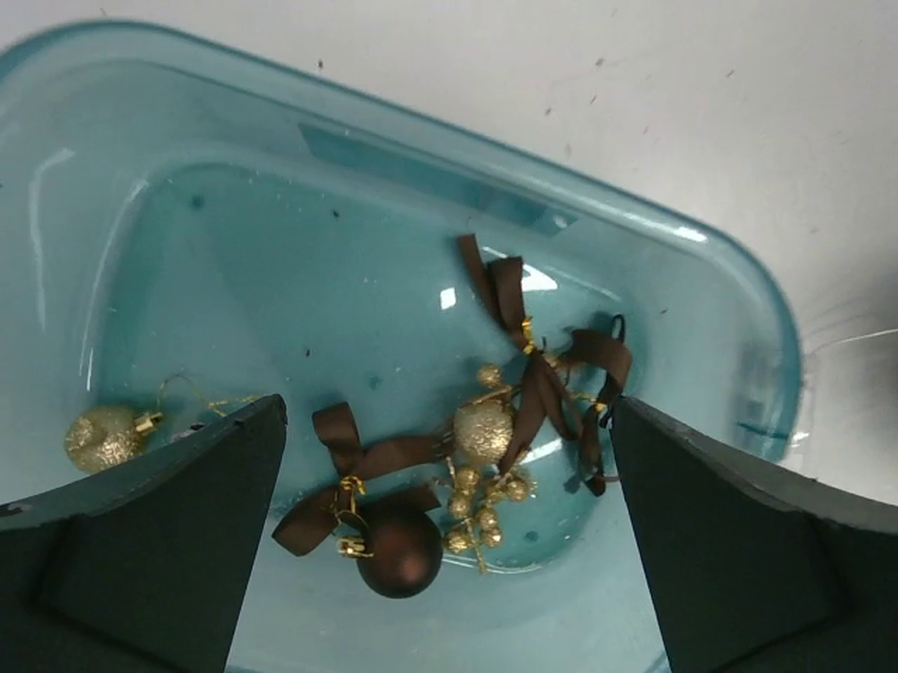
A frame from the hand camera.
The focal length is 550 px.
1. Cropping slivers off the image's upper edge, which object is lost sooner, the gold glitter ball near (481, 426) or the brown ball near (403, 543)?
the gold glitter ball
2. Rotate this image 180 degrees: would the brown ball near (403, 543) then appear higher than the gold glitter ball near (481, 426)?
yes
